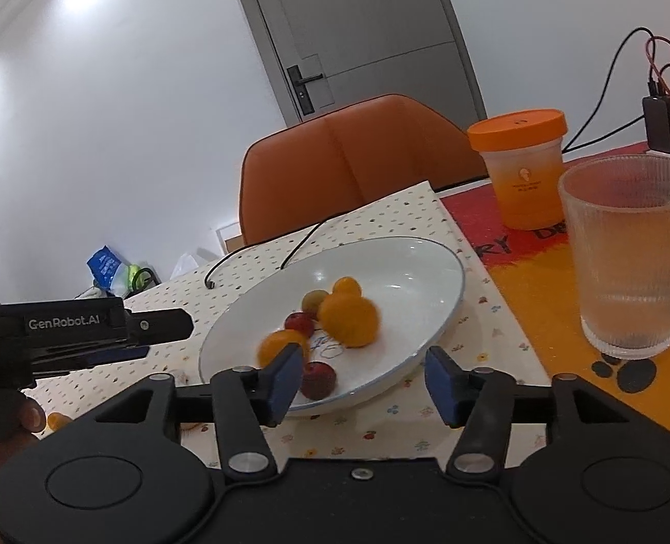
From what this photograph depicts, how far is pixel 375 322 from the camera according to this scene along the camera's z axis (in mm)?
276

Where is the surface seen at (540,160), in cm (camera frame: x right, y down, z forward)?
(19.1, -10.5, 31.1)

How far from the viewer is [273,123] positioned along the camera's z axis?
5.537 feet

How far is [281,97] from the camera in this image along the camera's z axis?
1.617 m

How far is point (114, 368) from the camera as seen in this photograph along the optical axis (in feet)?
1.363

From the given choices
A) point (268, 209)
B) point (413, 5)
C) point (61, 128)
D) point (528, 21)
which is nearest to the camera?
point (268, 209)

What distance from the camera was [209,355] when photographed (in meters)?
0.287

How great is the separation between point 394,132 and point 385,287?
19.60 inches

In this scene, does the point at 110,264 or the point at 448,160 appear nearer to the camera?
the point at 448,160

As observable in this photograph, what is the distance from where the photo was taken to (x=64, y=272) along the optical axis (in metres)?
2.055

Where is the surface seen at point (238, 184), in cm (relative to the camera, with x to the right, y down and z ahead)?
(-48.1, -42.6, 181.6)

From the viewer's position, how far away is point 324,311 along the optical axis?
0.273 metres

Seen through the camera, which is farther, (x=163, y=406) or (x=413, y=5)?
(x=413, y=5)

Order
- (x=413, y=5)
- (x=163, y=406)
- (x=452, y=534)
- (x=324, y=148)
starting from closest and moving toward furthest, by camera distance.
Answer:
(x=452, y=534), (x=163, y=406), (x=324, y=148), (x=413, y=5)

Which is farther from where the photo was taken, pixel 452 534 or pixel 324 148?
pixel 324 148

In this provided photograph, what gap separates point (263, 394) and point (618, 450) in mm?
82

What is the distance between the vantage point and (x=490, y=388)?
84 mm

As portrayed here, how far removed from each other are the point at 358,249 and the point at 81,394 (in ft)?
1.260

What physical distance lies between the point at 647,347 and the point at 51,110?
8.320 ft

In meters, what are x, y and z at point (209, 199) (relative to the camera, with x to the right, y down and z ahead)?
(-0.637, -0.361, 1.849)

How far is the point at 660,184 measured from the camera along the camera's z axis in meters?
0.161

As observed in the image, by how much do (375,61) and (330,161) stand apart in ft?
3.581

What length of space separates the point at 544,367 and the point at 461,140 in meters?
0.596
